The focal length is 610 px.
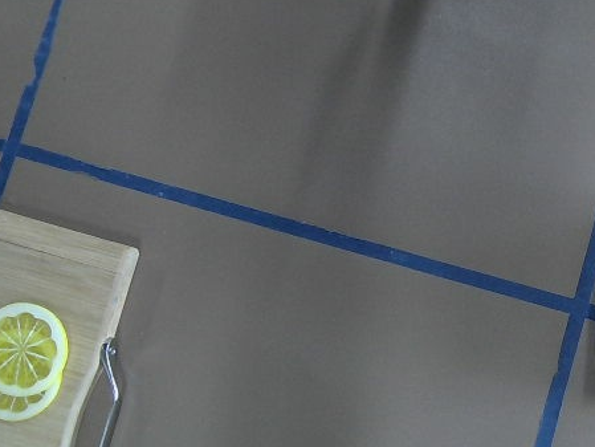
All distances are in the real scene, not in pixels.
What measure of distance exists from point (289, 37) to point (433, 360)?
240 millimetres

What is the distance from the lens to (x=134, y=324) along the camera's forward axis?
420mm

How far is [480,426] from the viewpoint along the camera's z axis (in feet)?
1.26

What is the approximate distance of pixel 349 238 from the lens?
408 mm

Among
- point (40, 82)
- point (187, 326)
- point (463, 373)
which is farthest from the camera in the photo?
point (40, 82)

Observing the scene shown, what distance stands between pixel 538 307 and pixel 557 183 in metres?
0.08

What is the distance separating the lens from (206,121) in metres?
0.43

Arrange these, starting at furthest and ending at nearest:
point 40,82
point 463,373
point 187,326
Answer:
point 40,82
point 187,326
point 463,373

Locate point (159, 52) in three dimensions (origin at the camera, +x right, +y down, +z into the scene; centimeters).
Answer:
(-9.6, -11.9, 43.9)

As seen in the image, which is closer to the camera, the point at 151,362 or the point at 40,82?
the point at 151,362

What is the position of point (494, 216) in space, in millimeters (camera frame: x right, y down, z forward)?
(131, -4, 397)

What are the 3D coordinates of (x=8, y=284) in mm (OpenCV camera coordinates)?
(-189, 40, 419)

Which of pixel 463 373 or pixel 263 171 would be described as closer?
pixel 463 373

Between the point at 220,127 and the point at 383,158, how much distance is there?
114mm

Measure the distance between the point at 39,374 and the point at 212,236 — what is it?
13.9 cm

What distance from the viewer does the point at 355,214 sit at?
0.41 metres

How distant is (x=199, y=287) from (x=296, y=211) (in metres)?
0.08

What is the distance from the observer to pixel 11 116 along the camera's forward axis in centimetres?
44.8

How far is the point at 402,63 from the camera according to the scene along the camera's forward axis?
416 mm

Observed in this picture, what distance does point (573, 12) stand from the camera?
405 millimetres

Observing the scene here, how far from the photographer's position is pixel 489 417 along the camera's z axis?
384 millimetres

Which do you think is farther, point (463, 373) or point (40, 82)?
point (40, 82)

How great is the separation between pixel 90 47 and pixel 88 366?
8.67 inches
